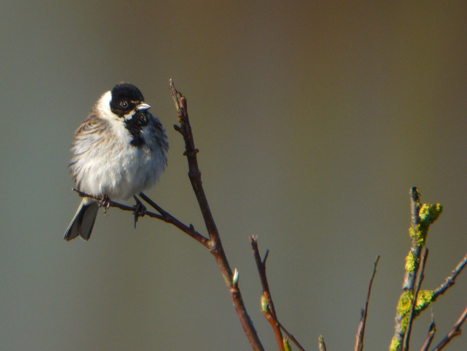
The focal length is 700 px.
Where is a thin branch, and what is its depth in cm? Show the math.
Position in the image: (153, 215)
Edges: (73, 189), (208, 240)
Size in pixels = √((208 − 73)² + (240 − 189)²) = 144 px
Actual size ≈ 11.6 cm
Distance = focal length × actual size ÷ size in pixels = 700 × 11.6 ÷ 144 = 56.4 cm
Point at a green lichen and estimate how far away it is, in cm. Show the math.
Position in the image: (425, 222)
Edges: (417, 243), (434, 203)
Size in pixels = √((434 − 417)² + (243 − 203)²) = 43 px
Actual size ≈ 3.0 cm
Distance = focal length × actual size ÷ size in pixels = 700 × 3.0 ÷ 43 = 48.8 cm
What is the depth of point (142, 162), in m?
0.873
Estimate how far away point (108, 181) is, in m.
0.882
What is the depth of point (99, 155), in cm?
88.5
